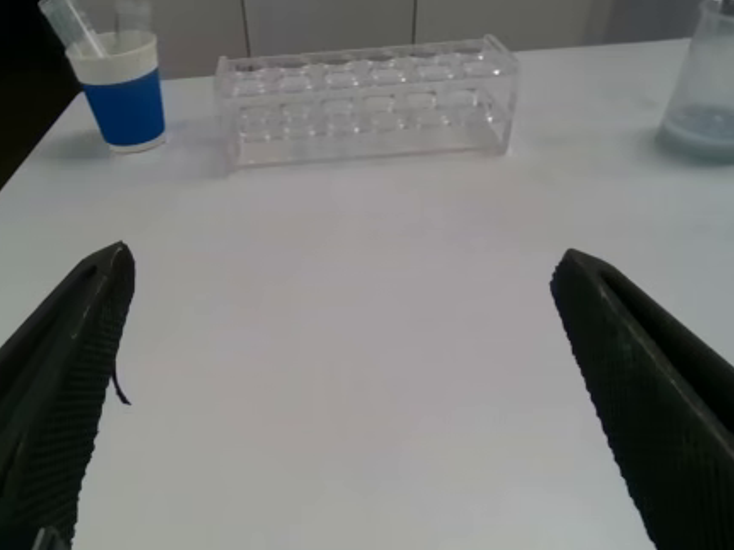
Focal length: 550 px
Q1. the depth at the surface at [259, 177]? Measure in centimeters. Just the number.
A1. 45.4

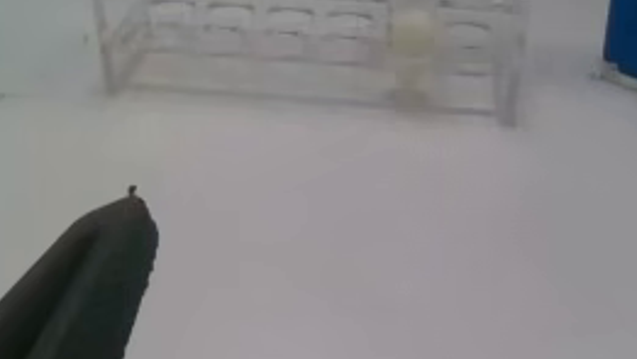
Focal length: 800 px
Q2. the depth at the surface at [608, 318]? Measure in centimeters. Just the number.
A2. 32.1

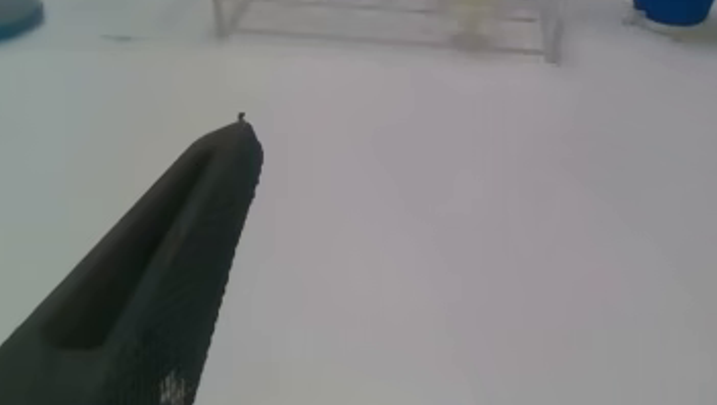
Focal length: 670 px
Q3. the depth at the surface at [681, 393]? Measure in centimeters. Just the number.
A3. 24.8

